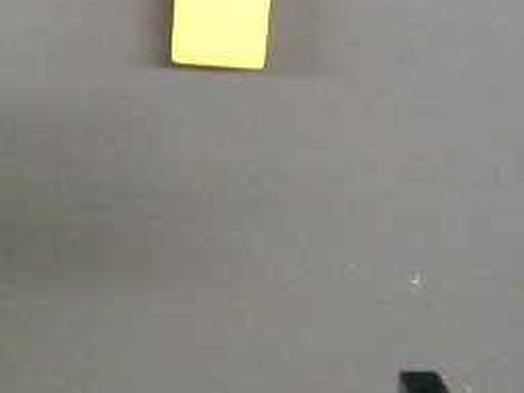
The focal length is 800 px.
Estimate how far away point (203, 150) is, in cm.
49.0
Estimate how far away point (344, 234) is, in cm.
50.1
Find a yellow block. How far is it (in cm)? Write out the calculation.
Location: (222, 3)
Edges: (175, 12), (269, 20)
Apparent size = √((269 - 175)² + (20 - 12)²) = 94 px
Physical size ≈ 5.1 cm
Distance from the camera = focal length · physical size / apparent size = 800 · 5.1 / 94 = 43.4 cm
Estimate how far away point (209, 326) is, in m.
0.517
